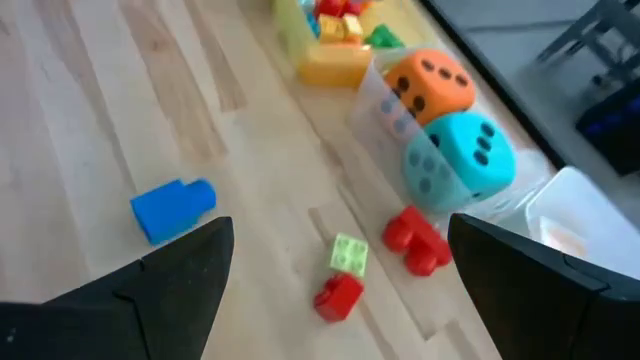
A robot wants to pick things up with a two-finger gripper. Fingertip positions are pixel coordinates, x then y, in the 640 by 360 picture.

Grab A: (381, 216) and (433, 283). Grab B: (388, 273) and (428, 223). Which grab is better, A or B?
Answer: A

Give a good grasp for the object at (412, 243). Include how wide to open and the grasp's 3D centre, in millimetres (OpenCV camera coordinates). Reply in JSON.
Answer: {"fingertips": [[386, 212], [434, 280]], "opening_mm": 79, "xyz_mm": [90, 67, 325]}

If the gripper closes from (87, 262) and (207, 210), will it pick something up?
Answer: No

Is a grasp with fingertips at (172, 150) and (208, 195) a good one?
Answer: No

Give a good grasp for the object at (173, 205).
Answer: [[119, 237], [228, 192]]

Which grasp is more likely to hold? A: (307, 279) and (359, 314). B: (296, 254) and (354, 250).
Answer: A

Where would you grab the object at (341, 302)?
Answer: [[311, 280], [353, 316]]

